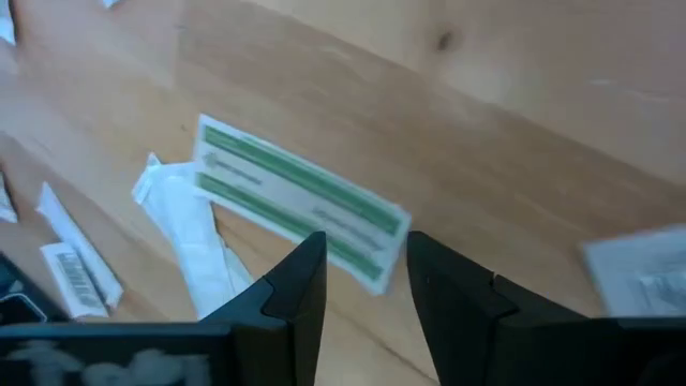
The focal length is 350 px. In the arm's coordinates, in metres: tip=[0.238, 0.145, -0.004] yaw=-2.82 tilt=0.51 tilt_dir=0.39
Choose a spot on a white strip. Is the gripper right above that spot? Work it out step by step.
White strip: pixel (189, 232)
Spot straight below the gripper: (383, 239)
Gap right in the picture: about -0.096 m
Gap up in the picture: about -0.023 m, after correcting for the viewing angle (in raw pixels, the point is above the landing spot)
Picture right, in the arm's axes = (cos(yaw), sin(yaw)) = (cos(-2.82), sin(-2.82)) = (-0.949, -0.316)
Picture up, in the arm's axes = (-sin(yaw), cos(yaw)) = (0.316, -0.949)
Move = gap right * picture right + gap up * picture up = -0.096 * (-0.949, -0.316) + (-0.023) * (0.316, -0.949) = (0.084, 0.052) m
New position = tip + move = (0.238, 0.145) + (0.084, 0.052) = (0.322, 0.197) m
Length of the move = sqrt(0.084^2 + 0.052^2) = 0.099 m
Lined up (within 0.02 m)? 0.099 >= 0.02, so no
